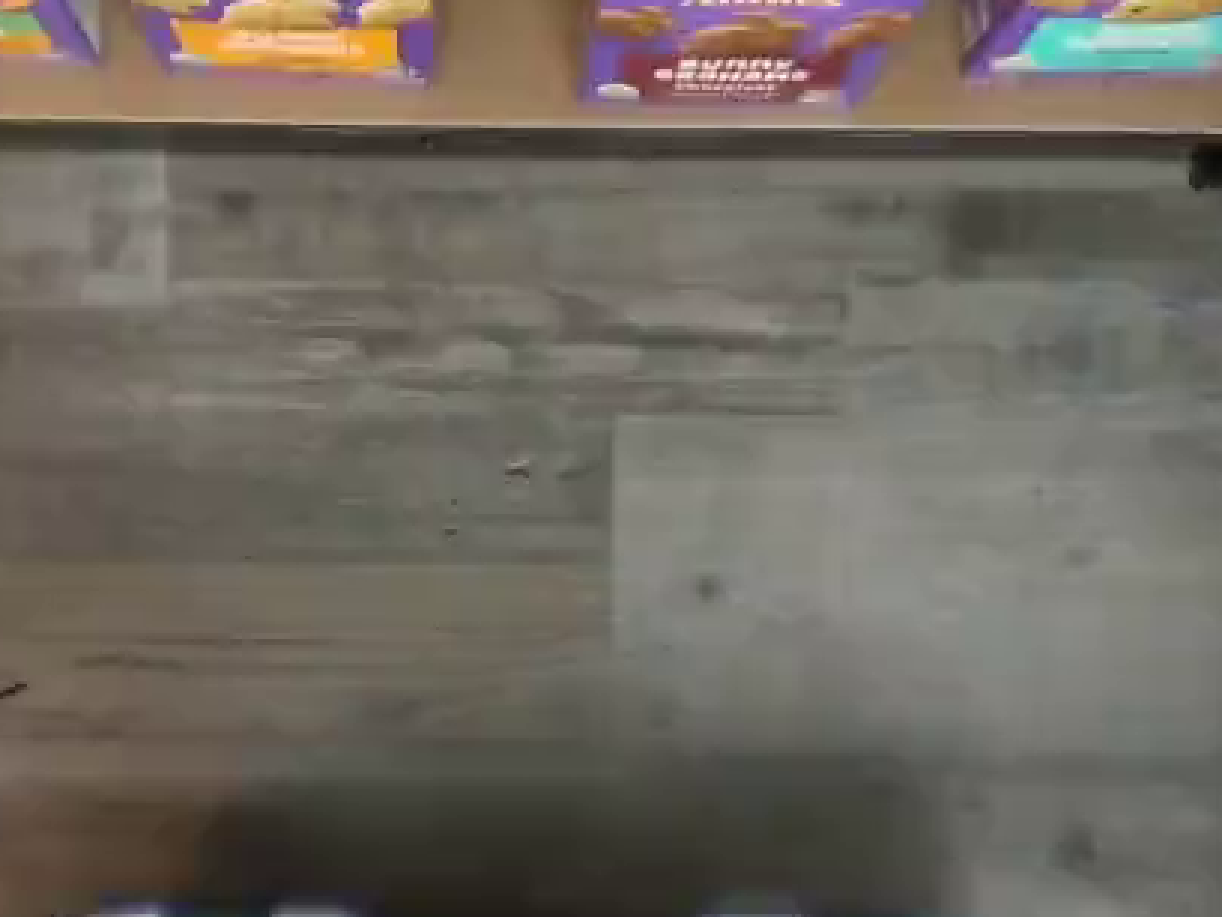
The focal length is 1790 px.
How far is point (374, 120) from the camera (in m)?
0.93
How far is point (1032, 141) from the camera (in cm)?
98.9
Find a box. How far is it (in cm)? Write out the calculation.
Location: (769, 19)
Edge pixels: (599, 20), (915, 20)
Size in the image = 915 - 599 = 316 px
Real size ~ 13.9 cm
Distance from the camera = focal length * real size / size in the image = 1790 * 13.9 / 316 = 78.7 cm
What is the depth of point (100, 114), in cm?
93.9
